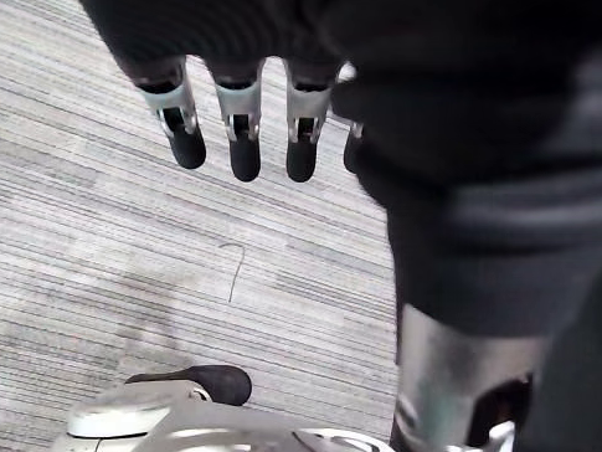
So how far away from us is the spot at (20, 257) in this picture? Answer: about 20.3 inches
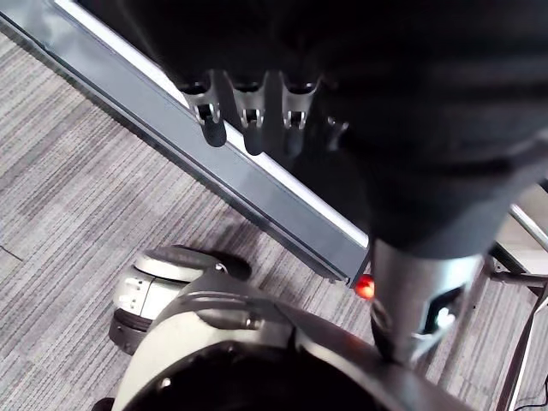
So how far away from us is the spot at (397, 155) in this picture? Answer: about 2.4 inches
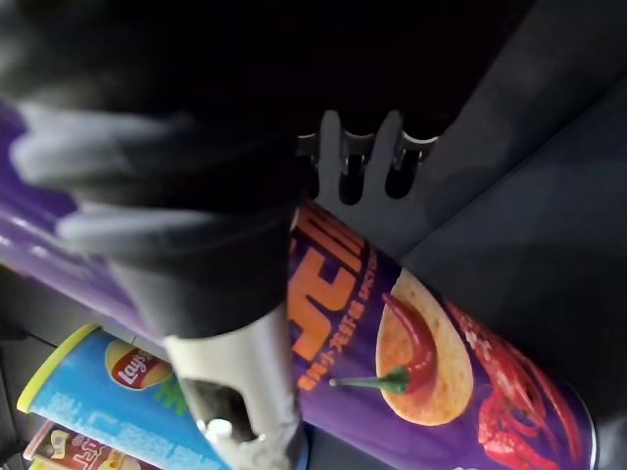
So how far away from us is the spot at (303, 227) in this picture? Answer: about 3.5 inches
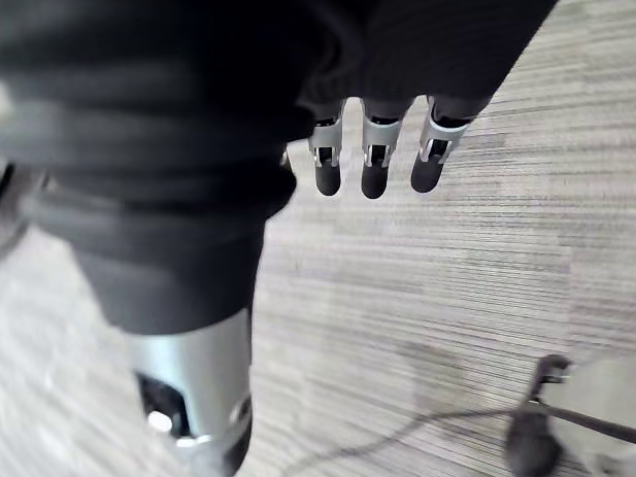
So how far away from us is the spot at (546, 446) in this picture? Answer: about 17.5 inches
